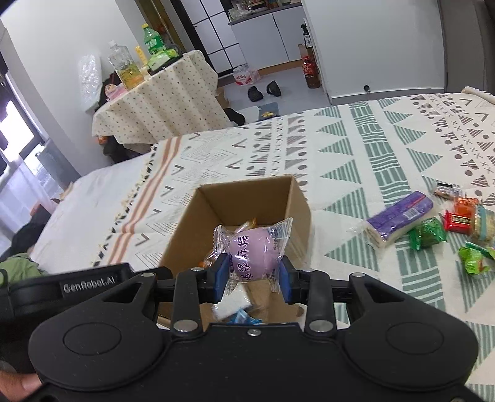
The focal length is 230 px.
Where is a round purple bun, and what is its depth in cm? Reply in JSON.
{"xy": [255, 253], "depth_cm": 12.9}
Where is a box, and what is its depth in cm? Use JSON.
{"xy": [270, 200], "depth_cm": 31.7}
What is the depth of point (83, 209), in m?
0.73
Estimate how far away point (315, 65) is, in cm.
158.0
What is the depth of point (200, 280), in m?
0.09
